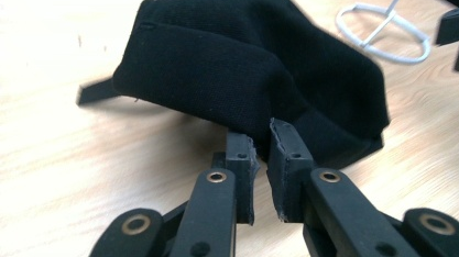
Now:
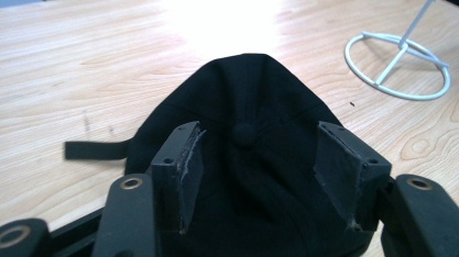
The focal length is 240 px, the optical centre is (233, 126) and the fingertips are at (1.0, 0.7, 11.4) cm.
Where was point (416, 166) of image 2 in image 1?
[396, 110]
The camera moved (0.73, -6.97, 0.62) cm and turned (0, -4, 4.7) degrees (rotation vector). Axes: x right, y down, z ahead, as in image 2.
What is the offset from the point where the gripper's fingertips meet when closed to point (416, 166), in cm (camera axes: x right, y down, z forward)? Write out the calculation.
Same point in image 1: (396, 110)
Lens distortion: small
Without the rotation = (396, 110) rotated by (0, 4, -4.7) degrees = (420, 94)
Parallax in y = 94 − 166 = -72 px
Pixels from centre = 94 − 126 = -32 px
Depth = (focal length × move down − pixels from centre × move ahead) / parallax = (240 × (-6.97) − (-32) × 0.62) / (-72) = (-1672.8 − (-19.84)) / (-72) = -1652.96 / (-72) = 23.0 cm
Right of the camera ≈ 17.8 cm
Down from the camera ≈ 3.9 cm
From the fingertips = (right, down, depth) − fingertips = (17.8, 3.9, 23.0) − (1.0, 0.7, 11.4) = (16.8, 3.2, 11.6) cm
Between the fingers? no
